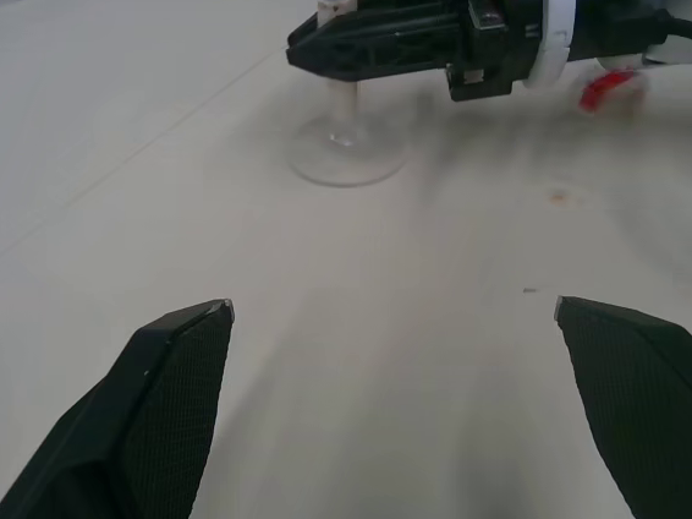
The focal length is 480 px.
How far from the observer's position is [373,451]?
14.6cm

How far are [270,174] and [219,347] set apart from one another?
0.527 ft

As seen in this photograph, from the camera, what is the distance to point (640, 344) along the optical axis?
0.241 feet

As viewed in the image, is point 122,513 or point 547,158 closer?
point 122,513

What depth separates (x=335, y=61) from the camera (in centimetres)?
21.5

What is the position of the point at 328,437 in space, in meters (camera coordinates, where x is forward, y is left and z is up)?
(0.150, 0.005, -0.056)

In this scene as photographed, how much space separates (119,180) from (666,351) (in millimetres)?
250

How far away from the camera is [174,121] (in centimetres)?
28.7

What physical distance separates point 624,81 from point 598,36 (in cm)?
11.0

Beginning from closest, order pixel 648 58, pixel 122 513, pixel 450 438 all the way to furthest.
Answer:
pixel 122 513 → pixel 450 438 → pixel 648 58

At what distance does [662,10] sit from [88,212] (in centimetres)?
26.1

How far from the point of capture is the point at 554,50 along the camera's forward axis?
0.192m

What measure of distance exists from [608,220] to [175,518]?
0.675 feet

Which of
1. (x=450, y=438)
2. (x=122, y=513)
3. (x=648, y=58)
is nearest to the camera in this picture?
(x=122, y=513)

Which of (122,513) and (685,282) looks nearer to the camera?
(122,513)

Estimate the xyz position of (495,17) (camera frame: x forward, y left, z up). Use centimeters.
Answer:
(18.8, -5.8, 9.3)

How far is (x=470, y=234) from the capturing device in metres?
0.209

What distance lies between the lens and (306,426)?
0.500 ft

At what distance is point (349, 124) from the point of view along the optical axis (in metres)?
0.262

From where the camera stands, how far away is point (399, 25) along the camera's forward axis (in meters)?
0.197

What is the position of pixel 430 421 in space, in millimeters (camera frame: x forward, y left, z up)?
(150, -27, -51)

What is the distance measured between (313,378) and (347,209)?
0.087 metres

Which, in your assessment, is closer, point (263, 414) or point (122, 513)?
point (122, 513)
